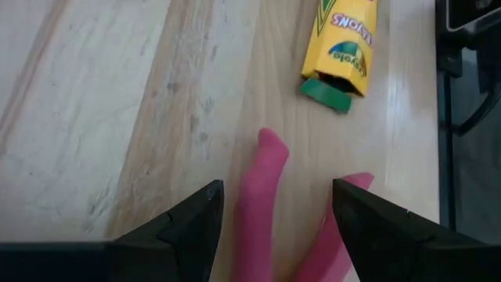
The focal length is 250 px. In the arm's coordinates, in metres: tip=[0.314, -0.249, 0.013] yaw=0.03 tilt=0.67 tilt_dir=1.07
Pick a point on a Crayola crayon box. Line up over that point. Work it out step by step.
Crayola crayon box: pixel (338, 59)
Spot straight below the gripper: (269, 188)
Error right in the picture ≈ 0.035 m
Error up in the picture ≈ 0.065 m
Picture right, in the arm's axes = (cos(yaw), sin(yaw)) = (cos(0.03), sin(0.03)) = (1.000, 0.030)
Picture up, in the arm's axes = (-sin(yaw), cos(yaw)) = (-0.030, 1.000)
Move = error right · picture right + error up · picture up = 0.035 · (1.000, 0.030) + 0.065 · (-0.030, 1.000) = (0.033, 0.066) m
Goal = tip + move = (0.314, -0.249) + (0.033, 0.066) = (0.347, -0.183) m
Length of the move = √(0.033² + 0.066²) = 0.074 m
Lined up already (within 0.02 m)? 0.074 ≥ 0.02, so no
